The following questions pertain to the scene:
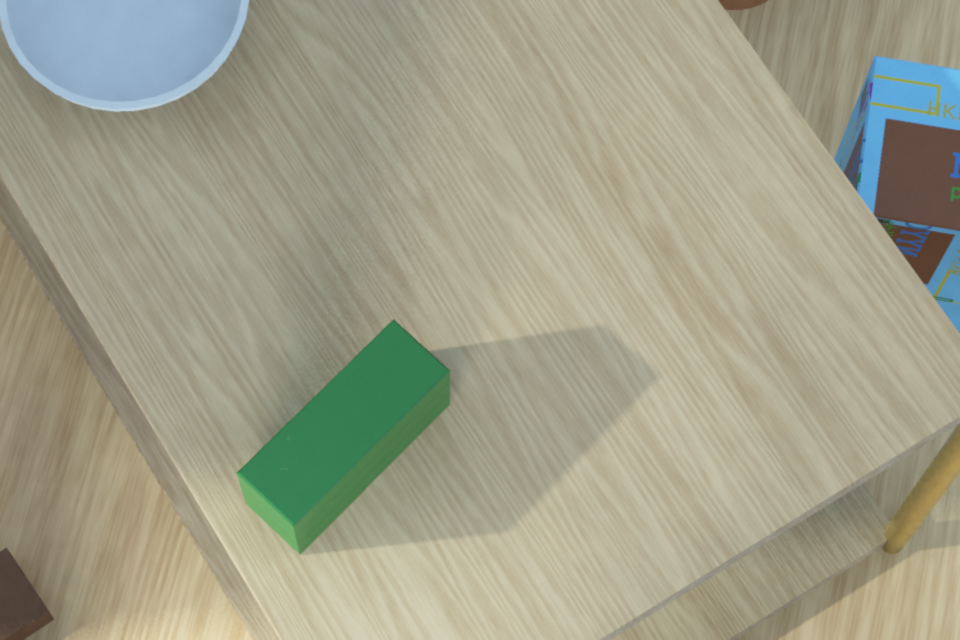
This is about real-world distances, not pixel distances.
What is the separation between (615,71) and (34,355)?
35.4 centimetres

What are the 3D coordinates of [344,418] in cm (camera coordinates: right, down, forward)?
(-4.8, 3.5, 85.0)

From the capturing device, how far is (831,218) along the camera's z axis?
0.924 metres

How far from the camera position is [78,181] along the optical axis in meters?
0.924

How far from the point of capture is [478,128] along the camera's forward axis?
3.065 feet

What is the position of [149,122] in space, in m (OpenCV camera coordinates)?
(-0.128, -0.077, 0.933)

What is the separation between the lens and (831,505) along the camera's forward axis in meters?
1.111

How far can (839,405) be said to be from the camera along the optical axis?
89.9 centimetres

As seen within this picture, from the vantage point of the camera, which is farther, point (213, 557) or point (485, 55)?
point (213, 557)

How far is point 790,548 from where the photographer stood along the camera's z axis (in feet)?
3.623

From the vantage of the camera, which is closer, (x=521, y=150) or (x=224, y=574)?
(x=521, y=150)

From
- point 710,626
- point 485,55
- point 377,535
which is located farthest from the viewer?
point 710,626

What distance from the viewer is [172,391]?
2.943 ft

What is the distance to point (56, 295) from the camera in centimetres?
114.0

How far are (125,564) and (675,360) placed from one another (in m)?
0.332

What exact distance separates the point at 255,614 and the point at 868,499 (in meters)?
0.287

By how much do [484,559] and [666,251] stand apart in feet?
0.457

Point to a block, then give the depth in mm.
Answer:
(345, 436), 847 mm
